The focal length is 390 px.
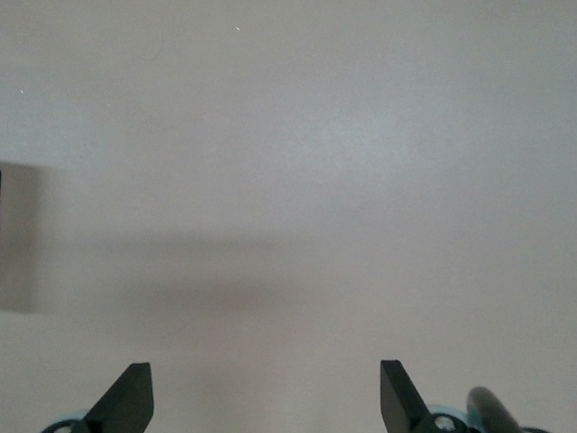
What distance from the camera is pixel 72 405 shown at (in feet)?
2.240

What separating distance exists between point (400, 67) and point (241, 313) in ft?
1.574

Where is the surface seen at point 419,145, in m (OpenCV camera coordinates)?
(0.212, -0.115, 0.629)

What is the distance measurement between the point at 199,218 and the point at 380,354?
38.6 centimetres

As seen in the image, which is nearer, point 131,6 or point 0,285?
point 131,6

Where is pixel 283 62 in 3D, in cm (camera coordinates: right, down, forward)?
(-0.7, -24.5, 62.3)

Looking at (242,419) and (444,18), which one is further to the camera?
(242,419)

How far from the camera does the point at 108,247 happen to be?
65.7 centimetres

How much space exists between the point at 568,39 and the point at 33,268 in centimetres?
95.5

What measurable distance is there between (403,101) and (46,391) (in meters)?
0.793

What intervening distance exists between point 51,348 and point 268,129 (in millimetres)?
538

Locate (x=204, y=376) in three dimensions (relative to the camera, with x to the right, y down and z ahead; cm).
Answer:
(-14.7, 28.1, 67.2)

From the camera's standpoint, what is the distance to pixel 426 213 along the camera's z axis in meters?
0.639

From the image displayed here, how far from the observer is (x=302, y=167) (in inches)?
25.08

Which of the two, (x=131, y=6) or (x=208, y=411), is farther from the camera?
(x=208, y=411)

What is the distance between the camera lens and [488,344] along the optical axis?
656 millimetres

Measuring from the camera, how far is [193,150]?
2.095ft

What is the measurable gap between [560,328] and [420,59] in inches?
20.15

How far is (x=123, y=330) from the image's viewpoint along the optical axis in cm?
66.9

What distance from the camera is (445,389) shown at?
0.664 m

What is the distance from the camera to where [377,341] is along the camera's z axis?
660 millimetres
